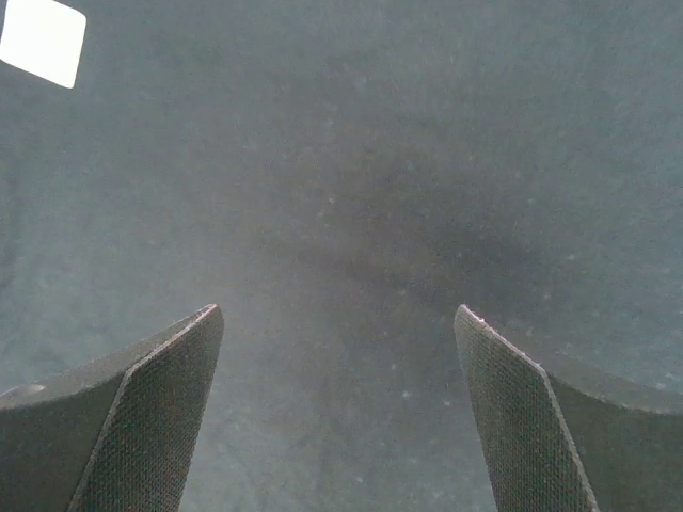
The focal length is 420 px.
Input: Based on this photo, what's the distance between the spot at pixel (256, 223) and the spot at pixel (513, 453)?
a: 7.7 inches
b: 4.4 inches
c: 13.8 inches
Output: a
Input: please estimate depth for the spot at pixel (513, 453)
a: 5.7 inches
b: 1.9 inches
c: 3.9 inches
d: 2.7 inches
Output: c
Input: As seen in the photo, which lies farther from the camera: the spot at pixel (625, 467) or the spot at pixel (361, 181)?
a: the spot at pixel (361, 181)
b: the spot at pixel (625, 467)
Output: a
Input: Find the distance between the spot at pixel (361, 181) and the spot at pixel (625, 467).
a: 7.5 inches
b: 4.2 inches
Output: a
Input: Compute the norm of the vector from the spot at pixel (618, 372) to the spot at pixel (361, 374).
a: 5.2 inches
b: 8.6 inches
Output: a
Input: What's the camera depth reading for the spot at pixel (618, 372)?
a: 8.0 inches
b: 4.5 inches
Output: a
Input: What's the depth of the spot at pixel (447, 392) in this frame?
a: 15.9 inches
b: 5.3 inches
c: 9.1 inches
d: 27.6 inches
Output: c
